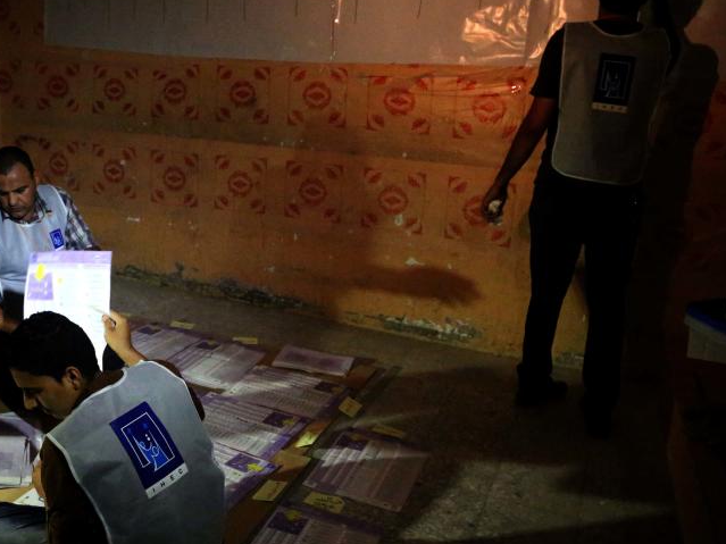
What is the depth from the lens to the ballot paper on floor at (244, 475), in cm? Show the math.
Edge pixels: (229, 447), (229, 508)
Actual span parallel to the image plane ≈ 21.6 cm
Apparent span = 508 - 447 = 61 px
Focal length ≈ 710 px
Depth = focal length · actual span / apparent span = 710 · 21.6 / 61 = 251.4 cm
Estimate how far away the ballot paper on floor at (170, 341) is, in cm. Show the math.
Edge pixels: (132, 332), (200, 339)
Actual span parallel to the image plane ≈ 34.3 cm
Apparent span = √((200 - 132)² + (339 - 332)²) = 68 px
Depth = focal length · actual span / apparent span = 710 · 34.3 / 68 = 358.1 cm
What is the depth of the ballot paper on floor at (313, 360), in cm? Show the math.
Edge pixels: (276, 355), (351, 368)
Actual span parallel to the image plane ≈ 36.3 cm
Apparent span = √((351 - 276)² + (368 - 355)²) = 76 px
Depth = focal length · actual span / apparent span = 710 · 36.3 / 76 = 339.1 cm
